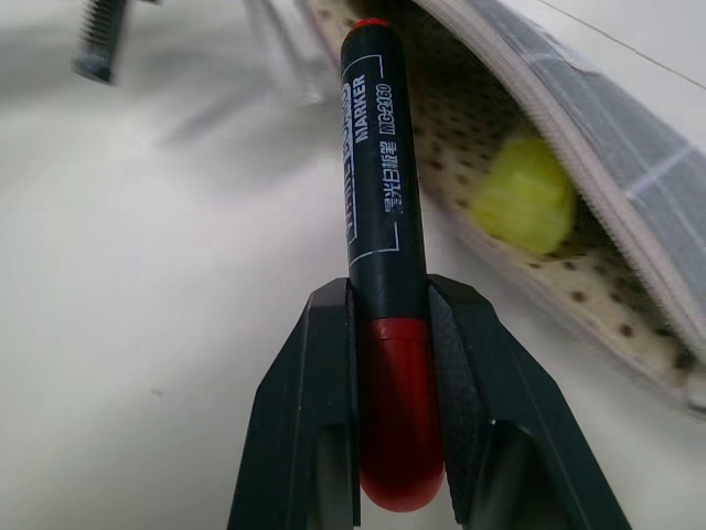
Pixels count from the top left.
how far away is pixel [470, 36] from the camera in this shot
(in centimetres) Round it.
11 centimeters
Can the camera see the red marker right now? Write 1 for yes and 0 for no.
1
